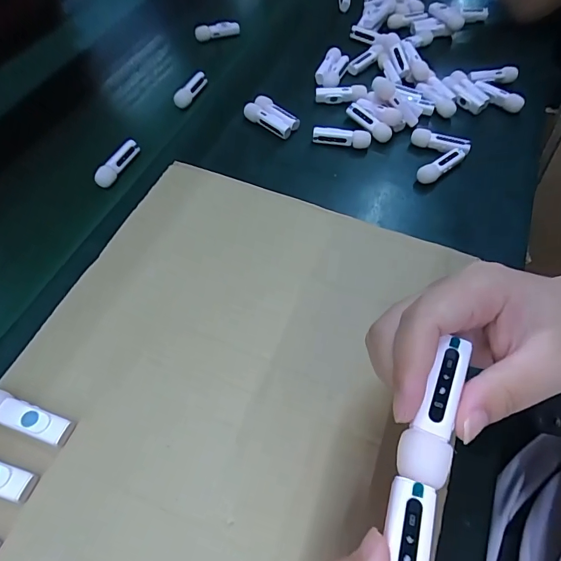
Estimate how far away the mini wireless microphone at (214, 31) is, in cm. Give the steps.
Opposite edges: (194, 35), (239, 26)
Physical span across the view ≈ 6.9 cm
Apparent span = √((239 − 194)² + (35 − 26)²) = 46 px
Focal length ≈ 390 px
Depth = focal length × physical span ÷ apparent span = 390 × 6.9 ÷ 46 = 58.5 cm
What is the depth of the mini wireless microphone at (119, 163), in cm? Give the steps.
Opposite edges: (96, 184), (137, 144)
Physical span across the view ≈ 6.5 cm
Apparent span = √((137 − 96)² + (184 − 144)²) = 57 px
Depth = focal length × physical span ÷ apparent span = 390 × 6.5 ÷ 57 = 44.5 cm
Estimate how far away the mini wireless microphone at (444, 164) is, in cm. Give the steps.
Opposite edges: (417, 180), (465, 153)
Physical span across the view ≈ 6.3 cm
Apparent span = √((465 − 417)² + (180 − 153)²) = 55 px
Depth = focal length × physical span ÷ apparent span = 390 × 6.3 ÷ 55 = 44.7 cm
